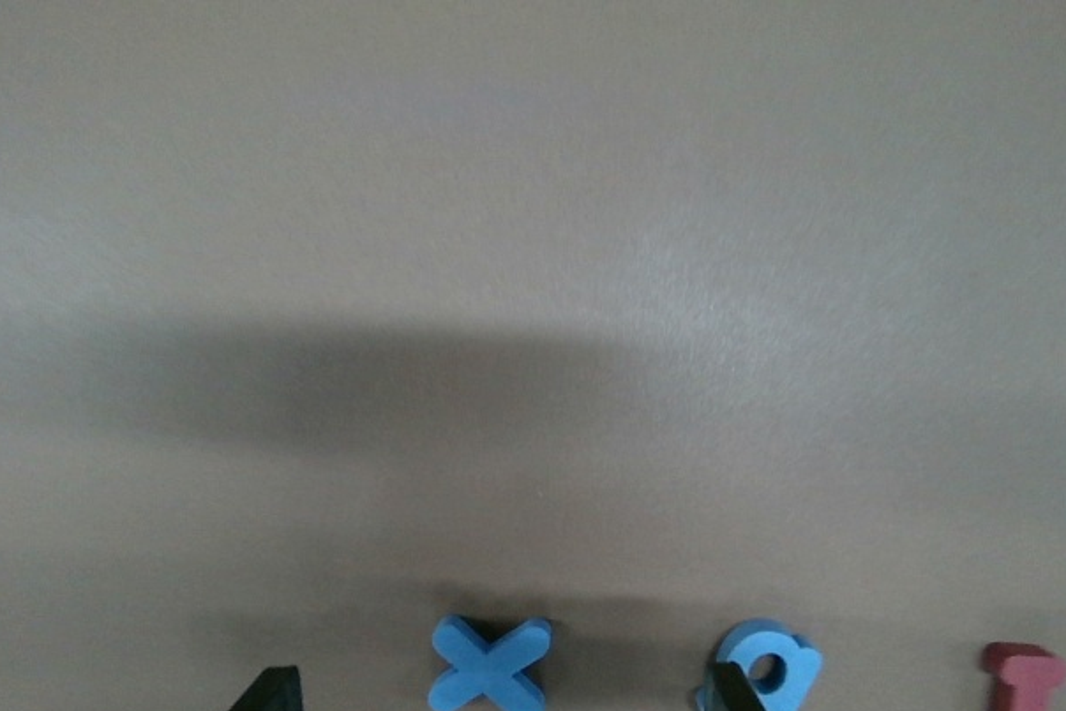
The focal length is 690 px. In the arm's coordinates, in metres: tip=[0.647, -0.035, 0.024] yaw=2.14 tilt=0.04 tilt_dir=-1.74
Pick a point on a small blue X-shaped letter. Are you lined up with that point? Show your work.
Small blue X-shaped letter: at (491, 671)
Where the gripper would land: (511, 635)
Error right in the picture: about -0.006 m
Error up in the picture: about -0.010 m
Picture right, in the arm's axes = (cos(yaw), sin(yaw)) = (cos(2.14), sin(2.14)) = (-0.539, 0.842)
Picture up, in the arm's axes = (-sin(yaw), cos(yaw)) = (-0.842, -0.539)
Move = error right * picture right + error up * picture up = -0.006 * (-0.539, 0.842) + (-0.010) * (-0.842, -0.539) = (0.012, 0.000) m
New position = tip + move = (0.647, -0.035) + (0.012, 0.000) = (0.659, -0.035) m
Distance to move = sqrt(0.012^2 + 0.000^2) = 0.012 m
Lined up (within 0.02 m)? 0.012 < 0.02, so yes
